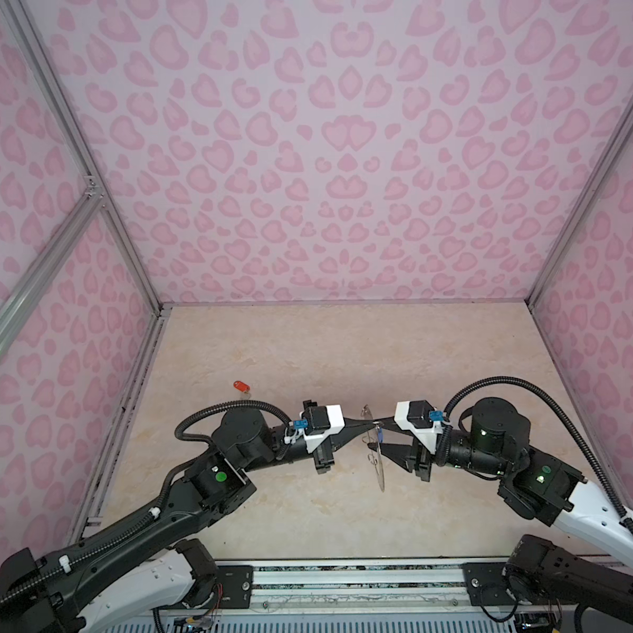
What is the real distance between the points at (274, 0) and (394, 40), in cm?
23.3
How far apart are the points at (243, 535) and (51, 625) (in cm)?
45.4
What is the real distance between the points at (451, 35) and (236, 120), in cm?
45.9
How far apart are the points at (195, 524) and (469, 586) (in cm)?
54.5
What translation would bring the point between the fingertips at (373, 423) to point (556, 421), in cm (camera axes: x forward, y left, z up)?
-8.3, -23.1, 2.1
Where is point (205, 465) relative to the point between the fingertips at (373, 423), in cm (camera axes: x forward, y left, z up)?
-4.3, 24.4, -5.0
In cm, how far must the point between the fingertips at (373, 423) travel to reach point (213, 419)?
25.4
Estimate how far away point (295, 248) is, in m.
1.12
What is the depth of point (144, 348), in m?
1.18
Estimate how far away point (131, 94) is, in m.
0.81
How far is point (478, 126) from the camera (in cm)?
87.1
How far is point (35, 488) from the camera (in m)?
0.77
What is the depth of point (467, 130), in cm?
87.6
